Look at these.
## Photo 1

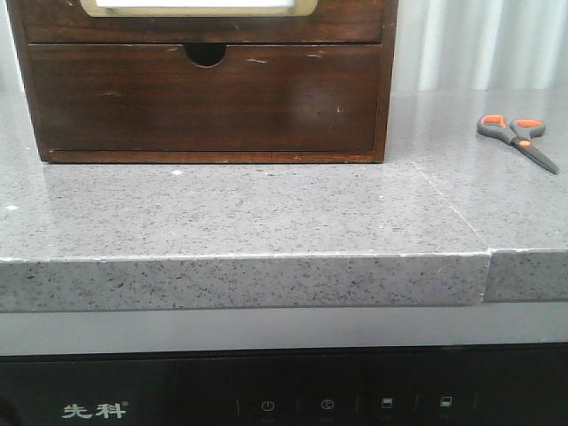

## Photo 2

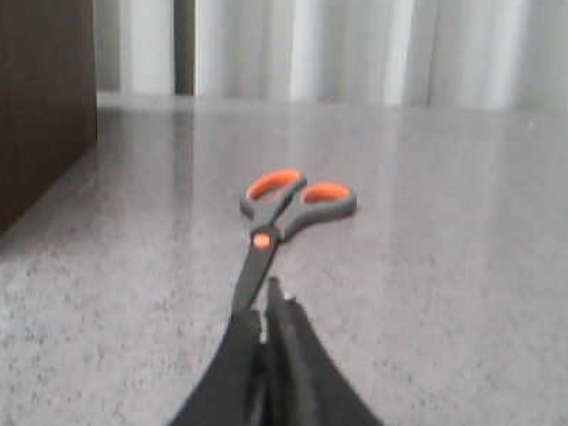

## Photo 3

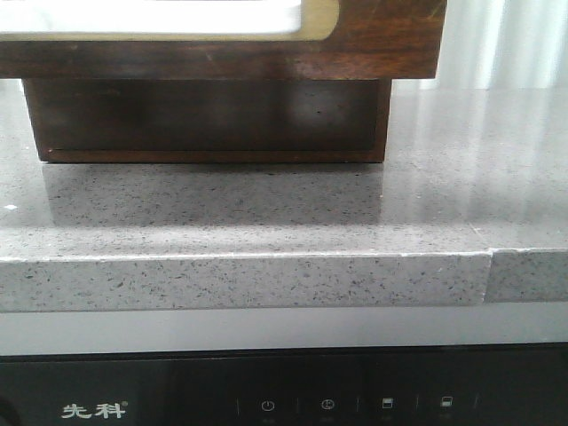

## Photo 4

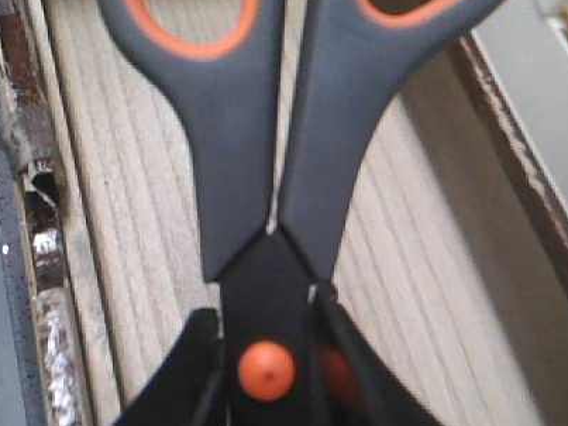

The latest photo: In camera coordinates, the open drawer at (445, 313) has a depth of 0.308 m.
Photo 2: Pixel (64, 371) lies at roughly 0.299 m from the camera.
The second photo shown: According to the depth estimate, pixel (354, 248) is 0.431 m from the camera.
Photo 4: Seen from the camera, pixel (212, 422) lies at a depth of 0.088 m.
